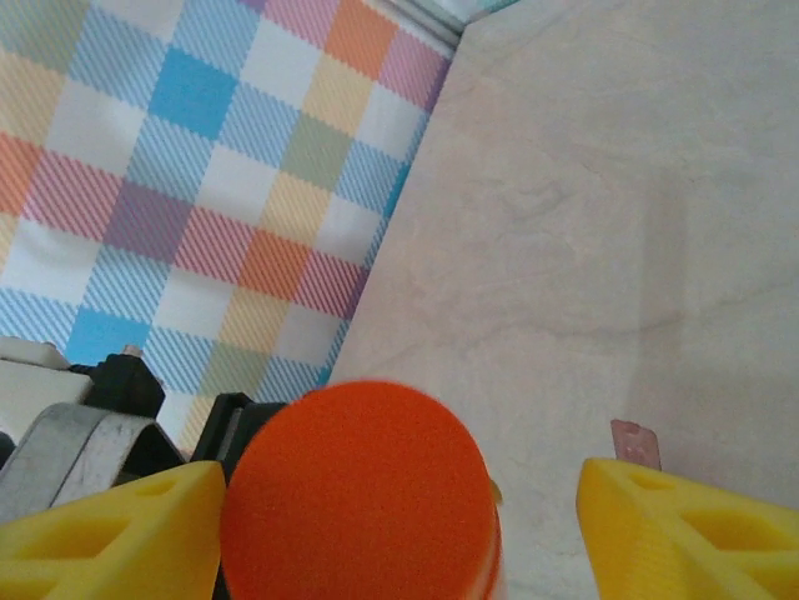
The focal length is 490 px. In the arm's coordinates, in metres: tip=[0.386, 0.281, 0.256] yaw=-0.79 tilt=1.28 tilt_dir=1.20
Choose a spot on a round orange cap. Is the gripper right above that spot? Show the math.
Round orange cap: pixel (363, 489)
Where the gripper would land: (401, 486)
Gap right in the image ≈ -0.001 m
Gap up in the image ≈ -0.002 m
Image right, in the arm's axes = (cos(yaw), sin(yaw)) = (cos(-0.79), sin(-0.79)) = (0.704, -0.710)
Image up, in the arm's axes = (-sin(yaw), cos(yaw)) = (0.710, 0.704)
Move = gap right · image right + gap up · image up = -0.001 · (0.704, -0.710) + (-0.002) · (0.710, 0.704) = (-0.002, -0.001) m
Target = tip + move = (0.386, 0.281) + (-0.002, -0.001) = (0.384, 0.280) m
Distance to move = √((-0.002)² + (-0.001)²) = 0.002 m
Lined up (within 0.02 m)? 0.002 < 0.02, so yes
